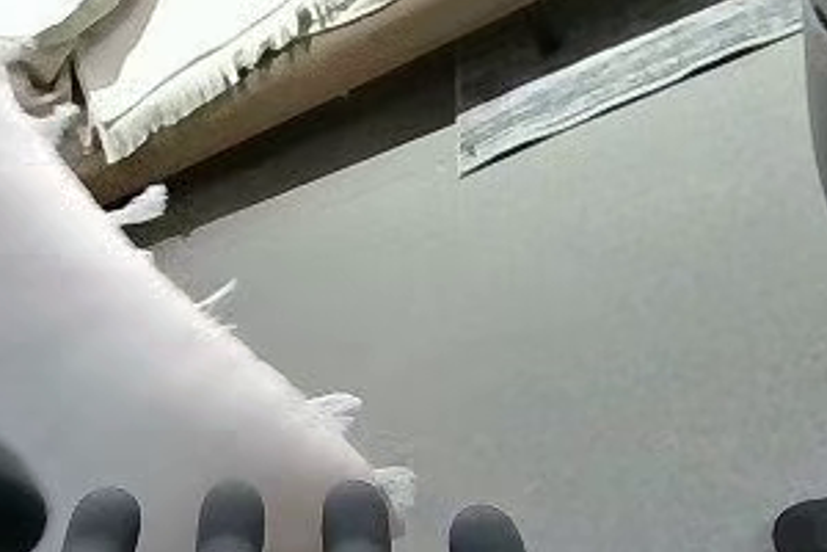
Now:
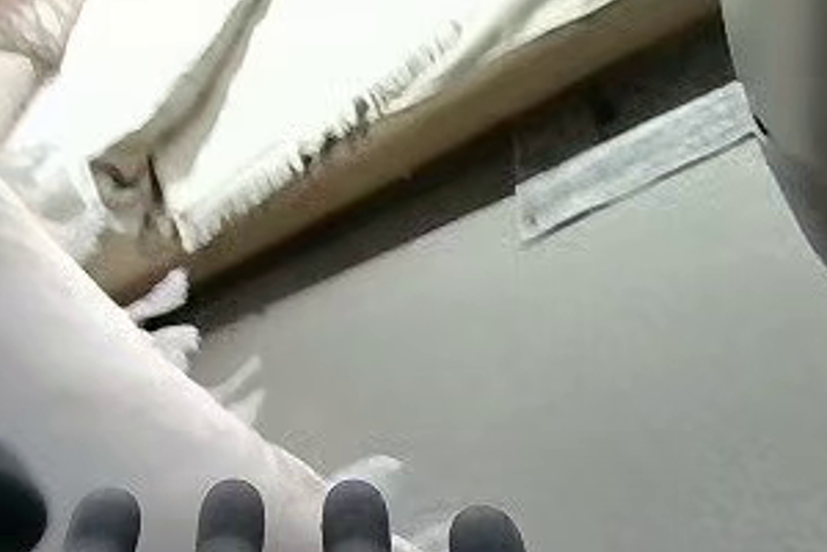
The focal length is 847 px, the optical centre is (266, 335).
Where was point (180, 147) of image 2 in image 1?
[105, 48]
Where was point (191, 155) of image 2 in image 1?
[117, 58]
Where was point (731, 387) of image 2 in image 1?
[660, 324]
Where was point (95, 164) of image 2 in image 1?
[11, 62]
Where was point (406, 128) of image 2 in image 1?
[350, 43]
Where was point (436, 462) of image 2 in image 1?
[366, 391]
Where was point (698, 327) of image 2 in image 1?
[631, 263]
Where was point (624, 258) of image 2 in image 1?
[561, 191]
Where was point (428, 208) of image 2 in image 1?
[365, 132]
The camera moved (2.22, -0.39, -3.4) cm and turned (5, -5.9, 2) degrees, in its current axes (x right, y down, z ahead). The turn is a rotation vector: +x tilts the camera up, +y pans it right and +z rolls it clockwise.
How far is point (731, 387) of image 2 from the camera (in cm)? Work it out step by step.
Match in image 1: (660, 324)
Lens distortion: too large to triangulate
Depth by eye ≈ 79.8 cm
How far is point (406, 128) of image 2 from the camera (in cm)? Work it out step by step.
Match in image 1: (350, 43)
Lens distortion: small
Without the rotation = (350, 43) rotated by (-5, 5.9, -2) degrees = (427, 116)
Disparity in x = 427 - 406 = 21 px
Pixels from centre = 427 - 266 = 161 px
Depth = (focal length · move right - pixels from centre · move ahead) / disparity = (847 · 2.22 - 161 · (-3.4)) / 21 = (1880.34 - (-547.4)) / 21 = 2427.74 / 21 = 115.6 cm
